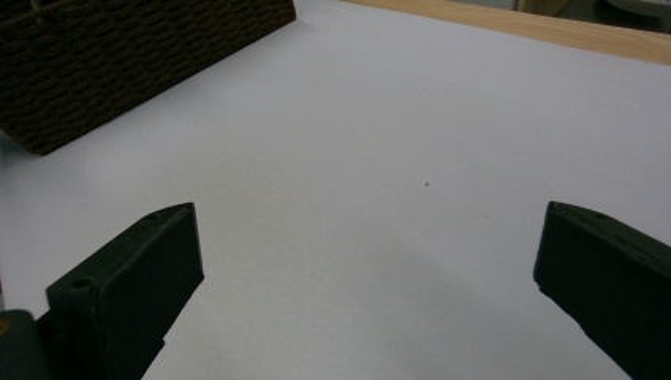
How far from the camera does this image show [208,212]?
10.66 inches

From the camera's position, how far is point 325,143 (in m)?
0.30

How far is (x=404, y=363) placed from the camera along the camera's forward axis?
174 millimetres

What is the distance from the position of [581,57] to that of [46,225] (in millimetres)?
504

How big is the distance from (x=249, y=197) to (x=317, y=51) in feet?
0.77

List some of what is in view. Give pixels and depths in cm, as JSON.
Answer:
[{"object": "table", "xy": [356, 182], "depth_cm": 26.3}, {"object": "basket", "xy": [135, 54], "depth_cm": 38.3}]

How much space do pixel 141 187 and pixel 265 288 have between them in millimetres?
171

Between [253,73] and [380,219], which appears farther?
[253,73]

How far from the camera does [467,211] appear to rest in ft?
0.74

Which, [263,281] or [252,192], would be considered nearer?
[263,281]

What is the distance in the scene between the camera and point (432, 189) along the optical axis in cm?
24.5

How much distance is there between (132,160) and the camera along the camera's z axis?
0.34 meters

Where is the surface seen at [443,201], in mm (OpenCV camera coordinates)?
(75, 8, 236)

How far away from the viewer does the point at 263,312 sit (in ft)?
0.68

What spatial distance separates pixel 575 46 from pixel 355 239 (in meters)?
0.33

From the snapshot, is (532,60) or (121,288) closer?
(121,288)

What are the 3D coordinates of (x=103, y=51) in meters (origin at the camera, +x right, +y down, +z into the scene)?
(-0.246, -0.147, 0.362)

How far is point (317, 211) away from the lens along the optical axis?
251 mm
